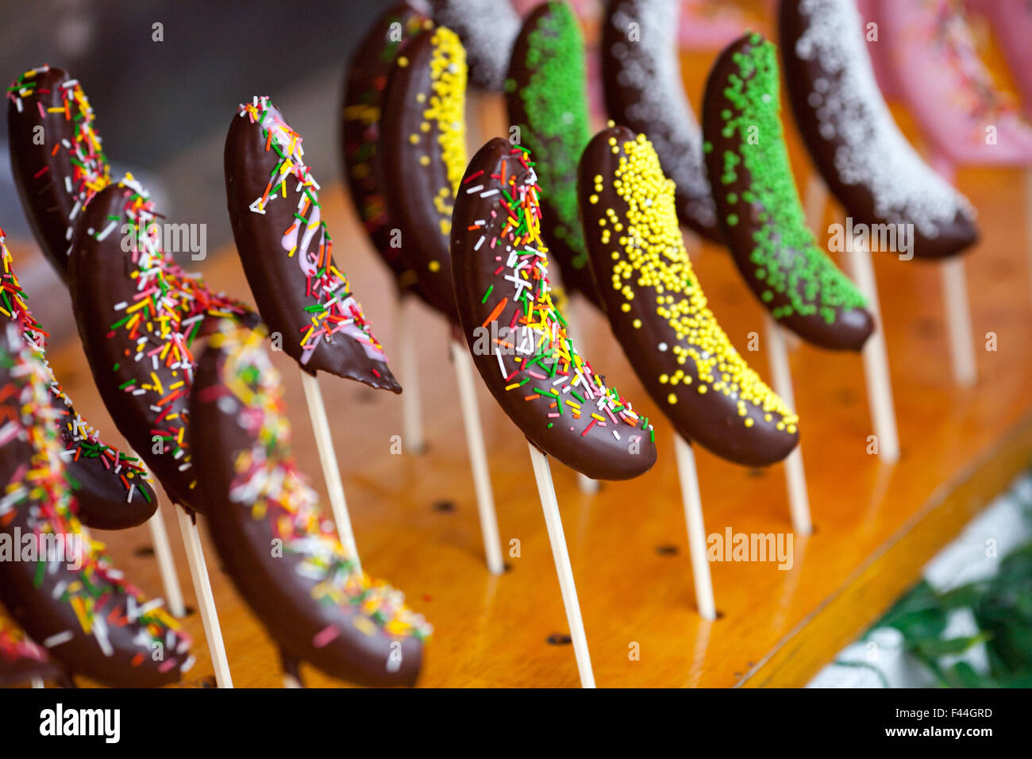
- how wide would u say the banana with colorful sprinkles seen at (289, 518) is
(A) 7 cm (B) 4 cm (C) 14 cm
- B
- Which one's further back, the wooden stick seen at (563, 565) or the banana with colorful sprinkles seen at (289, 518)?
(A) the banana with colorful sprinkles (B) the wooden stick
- B
